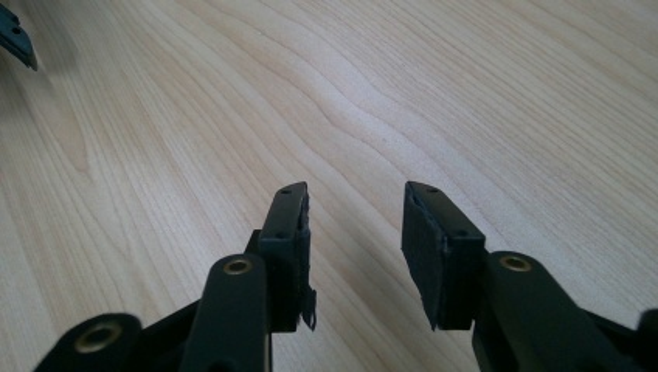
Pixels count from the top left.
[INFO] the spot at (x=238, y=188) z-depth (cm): 15.0
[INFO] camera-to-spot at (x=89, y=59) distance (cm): 18.9
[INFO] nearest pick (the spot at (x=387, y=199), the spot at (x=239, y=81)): spot at (x=387, y=199)
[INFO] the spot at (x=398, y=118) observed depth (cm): 15.4
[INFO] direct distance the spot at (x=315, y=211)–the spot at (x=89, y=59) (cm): 16.0
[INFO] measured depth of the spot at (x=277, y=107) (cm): 16.3
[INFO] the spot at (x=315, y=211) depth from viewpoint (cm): 14.3
